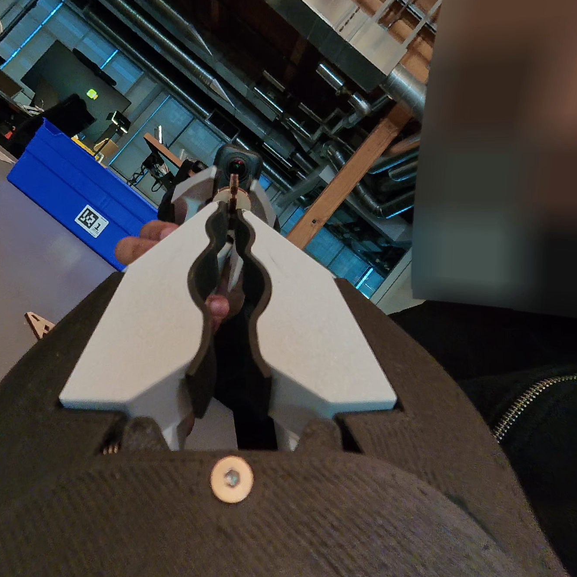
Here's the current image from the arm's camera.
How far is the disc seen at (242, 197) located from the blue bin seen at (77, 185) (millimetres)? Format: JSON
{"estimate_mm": 422}
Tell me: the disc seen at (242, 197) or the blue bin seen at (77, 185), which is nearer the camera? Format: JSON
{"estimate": "disc"}
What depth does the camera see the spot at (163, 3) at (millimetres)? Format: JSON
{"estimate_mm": 3960}
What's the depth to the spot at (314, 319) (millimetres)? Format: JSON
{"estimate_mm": 85}
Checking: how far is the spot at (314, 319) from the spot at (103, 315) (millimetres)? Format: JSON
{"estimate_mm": 49}
